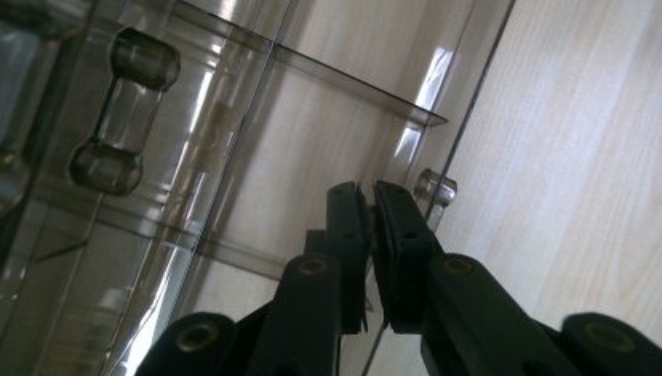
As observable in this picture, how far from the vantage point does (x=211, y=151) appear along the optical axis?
12.8 centimetres

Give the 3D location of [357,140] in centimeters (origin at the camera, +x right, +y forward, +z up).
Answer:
(1.0, 13.5, 1.9)

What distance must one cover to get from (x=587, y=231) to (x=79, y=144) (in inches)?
7.23

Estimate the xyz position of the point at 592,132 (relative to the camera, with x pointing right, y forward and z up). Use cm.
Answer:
(11.1, 14.6, 2.4)

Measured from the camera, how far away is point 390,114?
135 millimetres

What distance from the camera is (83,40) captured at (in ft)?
0.208

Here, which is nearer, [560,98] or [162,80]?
[162,80]

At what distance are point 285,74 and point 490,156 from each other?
88 mm

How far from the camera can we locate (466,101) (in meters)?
0.139

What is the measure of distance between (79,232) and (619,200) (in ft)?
0.656

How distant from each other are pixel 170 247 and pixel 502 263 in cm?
13.4

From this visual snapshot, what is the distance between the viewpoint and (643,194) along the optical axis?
15.1 centimetres

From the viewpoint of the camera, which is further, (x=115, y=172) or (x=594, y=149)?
(x=594, y=149)

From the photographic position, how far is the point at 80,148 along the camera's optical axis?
0.073m

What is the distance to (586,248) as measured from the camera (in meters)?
0.150

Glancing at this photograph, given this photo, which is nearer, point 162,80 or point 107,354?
point 162,80

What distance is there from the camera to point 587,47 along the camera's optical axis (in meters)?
0.143
